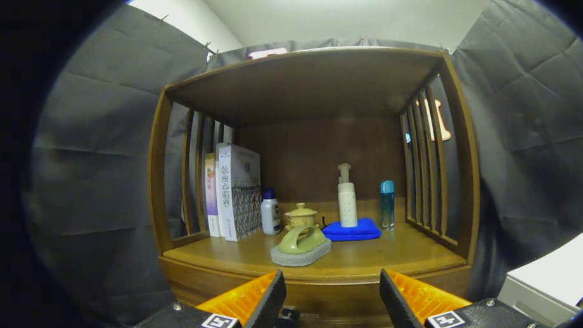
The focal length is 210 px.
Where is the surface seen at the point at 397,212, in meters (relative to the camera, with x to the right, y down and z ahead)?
(0.339, 0.177, 0.589)

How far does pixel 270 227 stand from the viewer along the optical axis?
20.20 inches

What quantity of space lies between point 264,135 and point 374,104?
384mm

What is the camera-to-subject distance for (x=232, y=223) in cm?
46.8

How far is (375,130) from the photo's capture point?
0.653m

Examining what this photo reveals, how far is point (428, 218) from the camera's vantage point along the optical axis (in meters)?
0.384

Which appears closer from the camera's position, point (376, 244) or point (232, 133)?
point (376, 244)

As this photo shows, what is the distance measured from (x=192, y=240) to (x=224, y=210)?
0.122 meters

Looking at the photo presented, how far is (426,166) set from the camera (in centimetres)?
40.8

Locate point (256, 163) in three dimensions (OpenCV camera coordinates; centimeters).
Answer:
(-10.5, -0.2, 62.6)

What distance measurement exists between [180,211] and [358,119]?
95.9cm

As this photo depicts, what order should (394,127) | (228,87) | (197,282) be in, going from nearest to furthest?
(197,282), (228,87), (394,127)

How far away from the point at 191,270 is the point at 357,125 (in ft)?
2.156

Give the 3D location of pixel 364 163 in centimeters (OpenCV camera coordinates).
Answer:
(24.0, -0.6, 66.3)

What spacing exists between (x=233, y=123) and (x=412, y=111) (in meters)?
0.537

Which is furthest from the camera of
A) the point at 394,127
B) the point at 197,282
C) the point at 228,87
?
the point at 394,127

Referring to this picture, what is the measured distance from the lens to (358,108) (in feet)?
1.873

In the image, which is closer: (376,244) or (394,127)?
(376,244)

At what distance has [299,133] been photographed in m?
0.702

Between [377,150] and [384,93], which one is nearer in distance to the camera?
[384,93]

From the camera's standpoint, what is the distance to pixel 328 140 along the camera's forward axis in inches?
27.07

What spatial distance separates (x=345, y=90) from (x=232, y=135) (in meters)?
0.404

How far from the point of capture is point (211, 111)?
53.6cm
